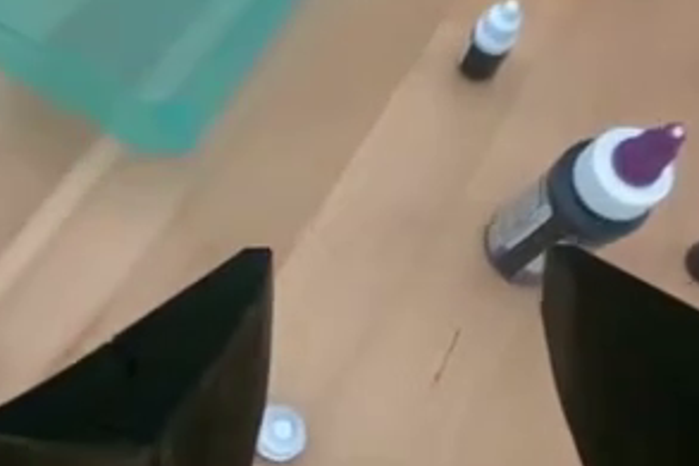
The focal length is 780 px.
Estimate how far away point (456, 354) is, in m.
0.30
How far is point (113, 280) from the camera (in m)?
0.29
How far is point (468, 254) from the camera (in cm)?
31.9
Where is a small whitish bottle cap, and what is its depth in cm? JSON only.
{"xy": [280, 436], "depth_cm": 27.2}
